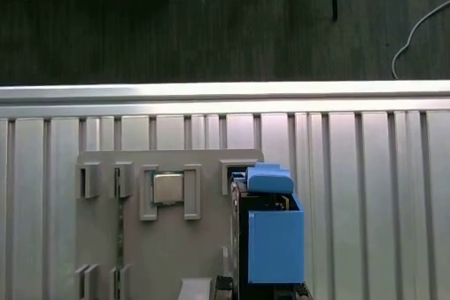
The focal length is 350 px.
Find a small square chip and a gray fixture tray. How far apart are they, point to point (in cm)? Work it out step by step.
Small square chip: at (168, 186), depth ≈ 37.5 cm
Gray fixture tray: at (134, 278), depth ≈ 37.6 cm
Difference across the image ≈ 10.6 cm
Depth difference = 37.6 - 37.5 = 0.1 cm
Distance = √(difference across the image² + depth difference²) = √(10.6² + 0.1²) = 10.6 cm
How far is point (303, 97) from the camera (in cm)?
41.2
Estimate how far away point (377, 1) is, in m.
1.28
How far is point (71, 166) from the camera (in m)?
0.39
